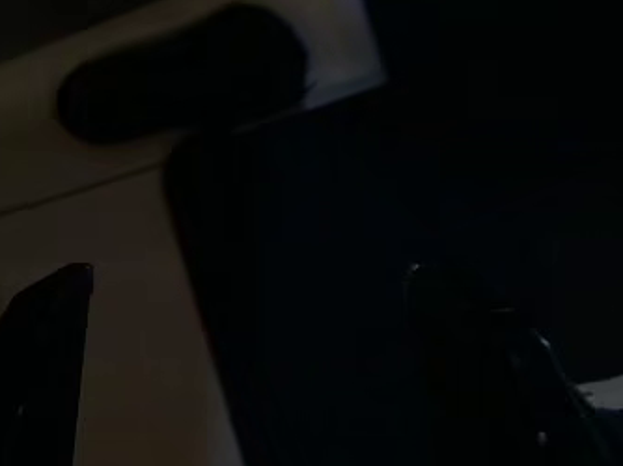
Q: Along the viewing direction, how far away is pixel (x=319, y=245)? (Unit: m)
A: 0.635 meters from the camera.
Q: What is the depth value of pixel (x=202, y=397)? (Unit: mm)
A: Around 641 millimeters.
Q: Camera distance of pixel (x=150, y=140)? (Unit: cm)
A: The camera is 64.1 centimeters from pixel (x=150, y=140).
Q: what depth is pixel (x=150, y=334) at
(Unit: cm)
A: Pixel (x=150, y=334) sits about 64.3 centimeters away.
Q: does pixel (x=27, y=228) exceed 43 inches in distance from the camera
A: no
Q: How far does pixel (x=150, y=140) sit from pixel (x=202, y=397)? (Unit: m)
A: About 0.225 meters apart.
